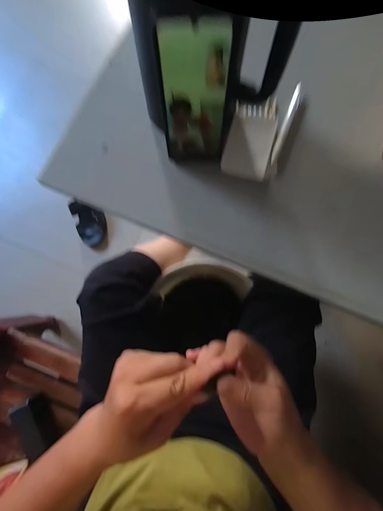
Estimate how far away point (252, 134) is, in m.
0.35
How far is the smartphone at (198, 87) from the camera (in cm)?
27.9
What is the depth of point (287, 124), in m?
0.36
